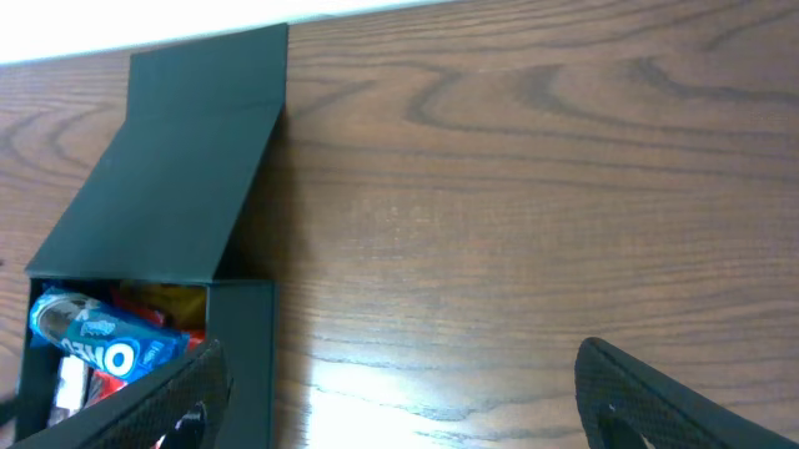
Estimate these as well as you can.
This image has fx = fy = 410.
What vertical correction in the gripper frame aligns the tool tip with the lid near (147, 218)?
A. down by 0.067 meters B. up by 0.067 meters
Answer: A. down by 0.067 meters
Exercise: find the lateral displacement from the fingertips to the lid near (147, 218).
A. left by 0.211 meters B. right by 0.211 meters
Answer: A. left by 0.211 meters
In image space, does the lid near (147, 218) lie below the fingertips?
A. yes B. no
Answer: B. no
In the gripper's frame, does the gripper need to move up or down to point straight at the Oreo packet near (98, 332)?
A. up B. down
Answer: B. down
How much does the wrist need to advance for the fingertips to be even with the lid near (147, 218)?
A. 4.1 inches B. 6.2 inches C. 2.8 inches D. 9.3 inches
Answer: D. 9.3 inches
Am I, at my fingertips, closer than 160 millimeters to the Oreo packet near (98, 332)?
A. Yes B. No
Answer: B. No
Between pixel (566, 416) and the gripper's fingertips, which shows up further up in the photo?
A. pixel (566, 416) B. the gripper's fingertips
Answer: B. the gripper's fingertips
